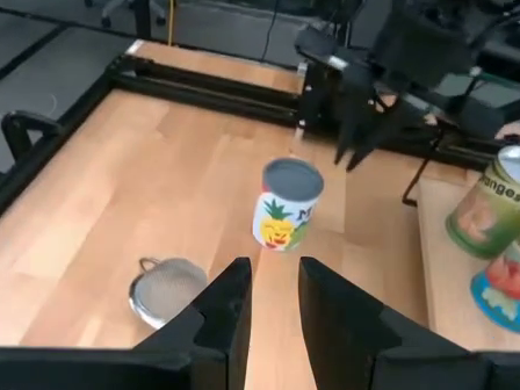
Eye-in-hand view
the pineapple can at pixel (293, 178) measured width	5.7 cm.
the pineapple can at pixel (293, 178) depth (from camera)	39.0 cm.
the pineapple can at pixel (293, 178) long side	10.3 cm.
